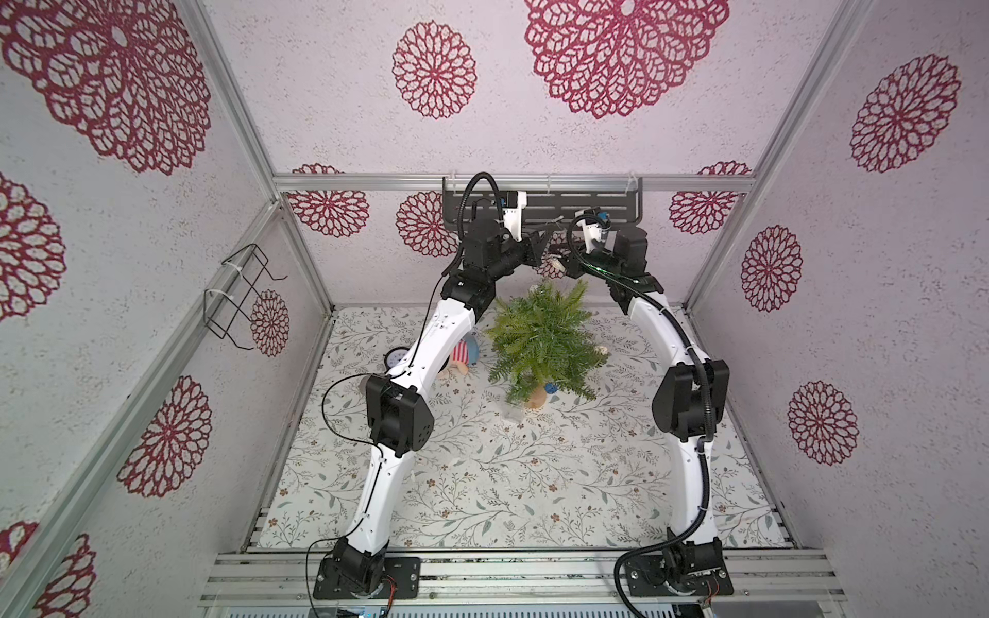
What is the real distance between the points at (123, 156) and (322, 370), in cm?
63.0
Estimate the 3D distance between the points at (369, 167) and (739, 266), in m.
1.006
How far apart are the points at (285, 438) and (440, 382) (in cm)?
42.4
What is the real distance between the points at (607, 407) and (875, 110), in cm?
76.8
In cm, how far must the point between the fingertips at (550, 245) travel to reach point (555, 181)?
16.8
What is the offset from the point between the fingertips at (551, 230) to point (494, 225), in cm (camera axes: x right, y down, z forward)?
-12.0, 3.1, -14.0
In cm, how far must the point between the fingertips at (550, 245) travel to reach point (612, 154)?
26.5
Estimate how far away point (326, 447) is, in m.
0.932
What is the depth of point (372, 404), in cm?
59.8
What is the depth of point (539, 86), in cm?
80.4
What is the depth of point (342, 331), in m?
1.180
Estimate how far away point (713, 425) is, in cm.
63.0
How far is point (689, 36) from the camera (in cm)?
74.1
